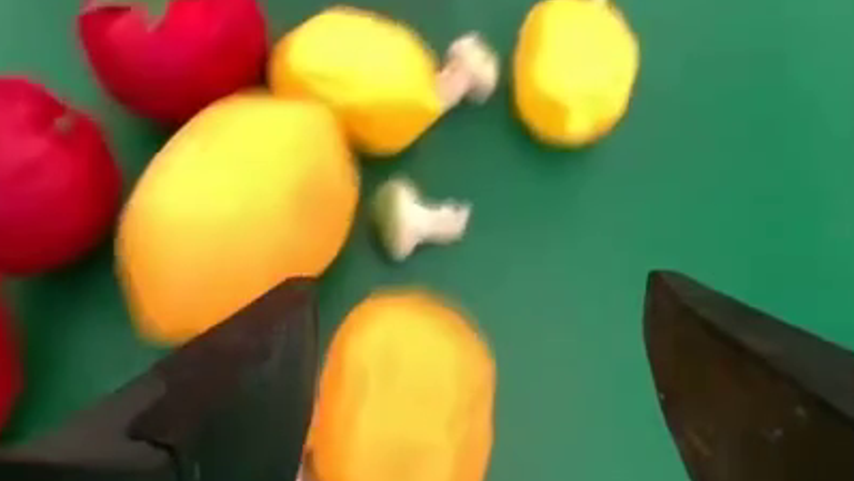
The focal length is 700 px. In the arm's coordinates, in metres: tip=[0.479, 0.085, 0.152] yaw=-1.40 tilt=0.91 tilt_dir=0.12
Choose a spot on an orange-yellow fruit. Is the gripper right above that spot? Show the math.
Orange-yellow fruit: pixel (402, 421)
Where the gripper would land: (418, 454)
Error right in the picture ≈ -0.005 m
Error up in the picture ≈ 0.008 m
Picture right, in the arm's axes = (cos(yaw), sin(yaw)) = (cos(-1.40), sin(-1.40)) = (0.170, -0.985)
Picture up, in the arm's axes = (-sin(yaw), cos(yaw)) = (0.985, 0.170)
Move = error right × picture right + error up × picture up = -0.005 × (0.170, -0.985) + 0.008 × (0.985, 0.170) = (0.007, 0.006) m
New position = tip + move = (0.479, 0.085) + (0.007, 0.006) = (0.486, 0.091) m
Length of the move = √(0.007² + 0.006²) = 0.009 m
Lined up (within 0.02 m)? 0.009 < 0.02, so yes
